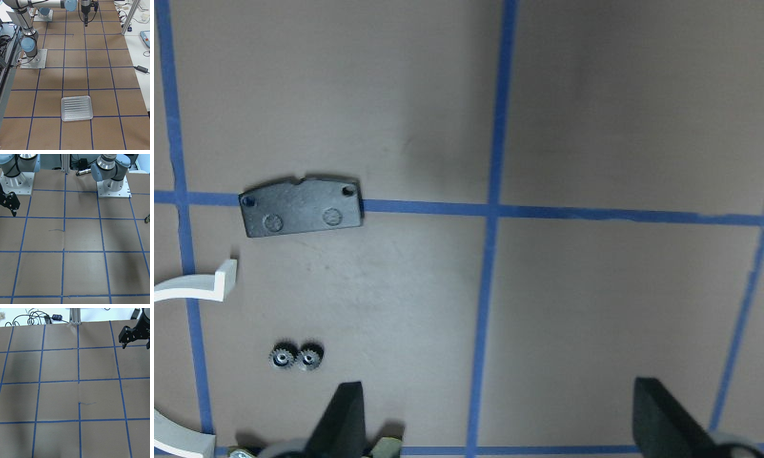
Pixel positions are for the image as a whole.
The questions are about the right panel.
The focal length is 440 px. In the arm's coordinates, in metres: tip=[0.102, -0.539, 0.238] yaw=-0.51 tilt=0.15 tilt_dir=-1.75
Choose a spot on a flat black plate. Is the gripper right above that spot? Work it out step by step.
Flat black plate: at (301, 206)
Spot straight below the gripper: (462, 229)
Error right in the picture: about -0.139 m
Error up in the picture: about 0.024 m
Picture right, in the arm's axes = (cos(yaw), sin(yaw)) = (cos(-0.51), sin(-0.51)) = (0.873, -0.488)
Picture up, in the arm's axes = (-sin(yaw), cos(yaw)) = (0.488, 0.873)
Move = error right * picture right + error up * picture up = -0.139 * (0.873, -0.488) + 0.024 * (0.488, 0.873) = (-0.110, 0.089) m
Goal = tip + move = (0.102, -0.539) + (-0.110, 0.089) = (-0.008, -0.450) m
Length of the move = sqrt((-0.110)^2 + 0.089^2) = 0.141 m
Lined up (within 0.02 m)? 0.141 >= 0.02, so no
